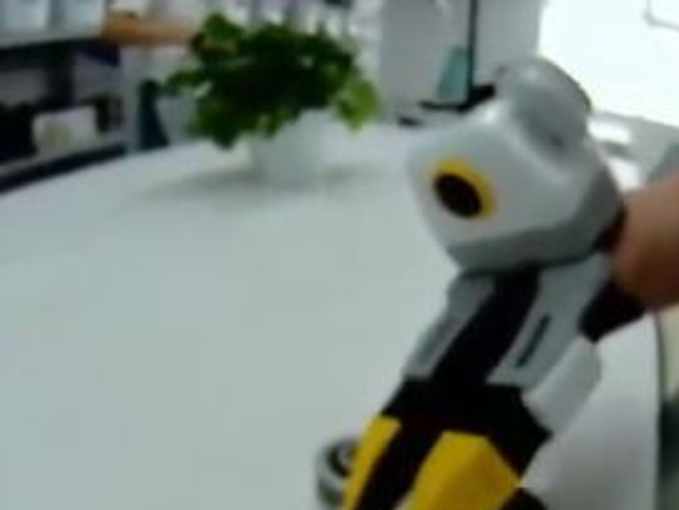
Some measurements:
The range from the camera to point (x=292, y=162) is 35.3 inches.
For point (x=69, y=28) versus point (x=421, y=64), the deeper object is point (x=421, y=64).
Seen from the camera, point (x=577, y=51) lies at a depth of 178.5 inches.
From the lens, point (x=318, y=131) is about 35.5 inches away.
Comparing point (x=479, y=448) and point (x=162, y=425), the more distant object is point (x=162, y=425).
